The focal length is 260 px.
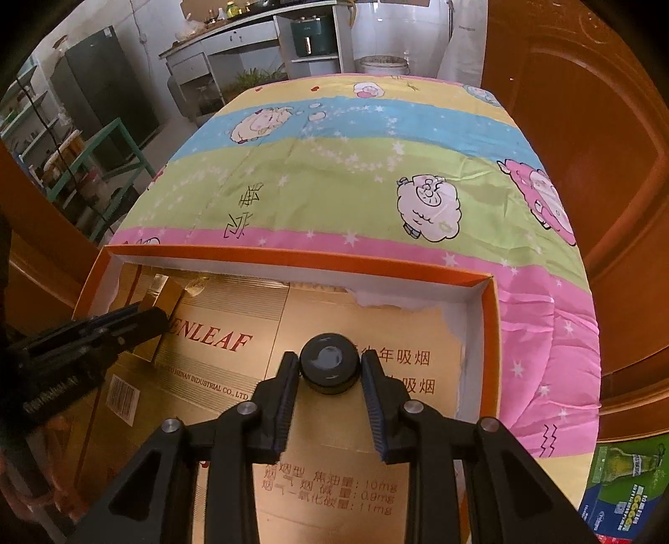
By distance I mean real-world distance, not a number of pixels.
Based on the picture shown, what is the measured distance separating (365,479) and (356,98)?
1.297 feet

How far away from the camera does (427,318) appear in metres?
0.132

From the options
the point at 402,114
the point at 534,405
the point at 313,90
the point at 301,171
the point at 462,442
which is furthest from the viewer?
the point at 313,90

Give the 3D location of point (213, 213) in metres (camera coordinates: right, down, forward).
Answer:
(-0.104, -0.068, 0.200)

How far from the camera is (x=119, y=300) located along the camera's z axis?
17.2 centimetres

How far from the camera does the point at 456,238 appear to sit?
0.158 m

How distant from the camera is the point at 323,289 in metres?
0.149

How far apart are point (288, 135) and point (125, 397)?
0.294m

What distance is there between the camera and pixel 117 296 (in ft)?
0.571

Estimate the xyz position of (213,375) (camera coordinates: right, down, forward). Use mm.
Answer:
(-70, 49, 133)

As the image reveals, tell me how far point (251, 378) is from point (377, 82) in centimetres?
44.0

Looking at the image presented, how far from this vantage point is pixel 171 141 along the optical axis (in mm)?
1525

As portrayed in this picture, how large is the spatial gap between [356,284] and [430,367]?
0.195ft

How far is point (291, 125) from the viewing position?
0.839ft

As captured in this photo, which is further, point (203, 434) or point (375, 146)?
point (375, 146)

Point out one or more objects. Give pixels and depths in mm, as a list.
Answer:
- striped cartoon-sheep cloth (376,176): 192 mm
- small black round-capped bottle (330,363): 117 mm

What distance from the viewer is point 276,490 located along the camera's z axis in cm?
10.0

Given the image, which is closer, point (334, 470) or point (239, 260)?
point (334, 470)
